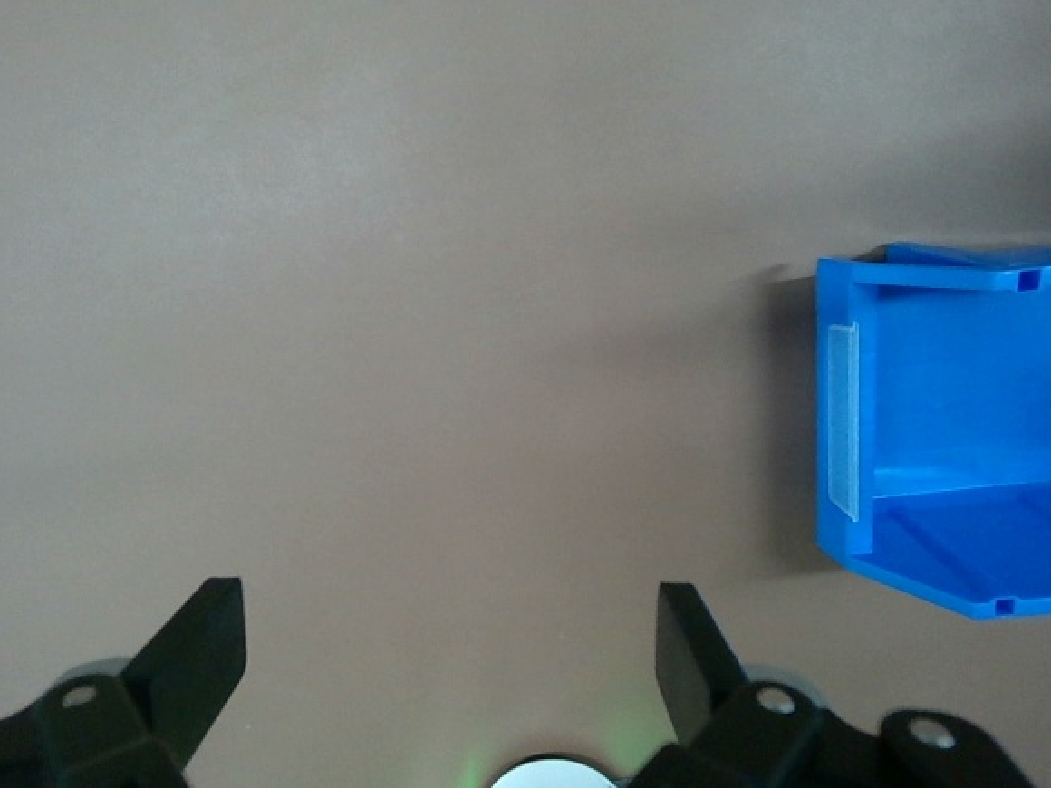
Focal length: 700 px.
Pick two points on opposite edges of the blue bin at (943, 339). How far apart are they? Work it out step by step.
Physical size ≈ 25.2 cm
Edges: (941, 249), (941, 604)
Size in the image = 604 - 249 = 355 px
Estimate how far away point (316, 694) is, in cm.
67.1
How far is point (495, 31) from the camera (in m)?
0.531
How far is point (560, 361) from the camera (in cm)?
59.0
